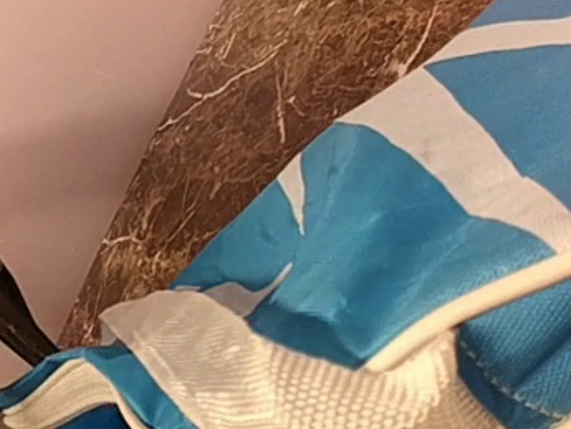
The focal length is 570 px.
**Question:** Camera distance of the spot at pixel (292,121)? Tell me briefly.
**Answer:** Estimated at 40.6 centimetres.

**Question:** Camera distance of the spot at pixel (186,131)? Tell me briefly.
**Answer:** Estimated at 61.2 centimetres.

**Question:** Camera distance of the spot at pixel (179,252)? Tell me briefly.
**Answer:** Estimated at 46.5 centimetres.

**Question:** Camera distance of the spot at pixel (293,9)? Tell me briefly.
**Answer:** Estimated at 51.0 centimetres.

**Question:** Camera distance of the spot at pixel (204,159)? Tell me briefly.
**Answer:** Estimated at 52.0 centimetres.

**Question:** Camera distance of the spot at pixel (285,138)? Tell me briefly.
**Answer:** Estimated at 40.1 centimetres.

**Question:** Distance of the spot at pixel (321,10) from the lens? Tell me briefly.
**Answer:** 45.2 centimetres, roughly.

